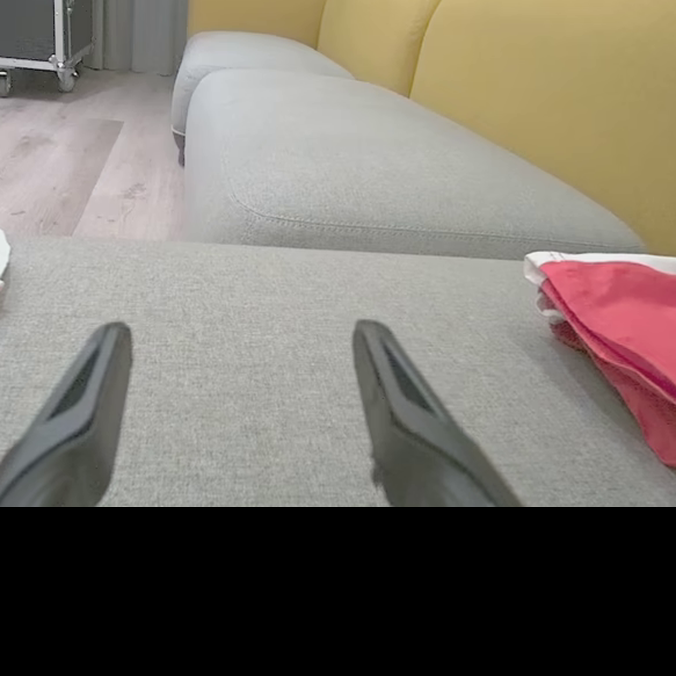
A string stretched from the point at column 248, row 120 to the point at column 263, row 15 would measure 2.0 metres.
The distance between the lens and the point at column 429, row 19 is 1.7 metres.
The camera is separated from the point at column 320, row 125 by 0.9 metres.
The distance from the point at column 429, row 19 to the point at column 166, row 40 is 2.2 metres.
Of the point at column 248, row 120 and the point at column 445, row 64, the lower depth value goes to the point at column 248, row 120.
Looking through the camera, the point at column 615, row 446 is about 0.3 metres away.
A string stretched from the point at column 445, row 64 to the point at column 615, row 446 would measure 1.4 metres.
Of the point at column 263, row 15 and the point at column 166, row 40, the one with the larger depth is the point at column 166, row 40.
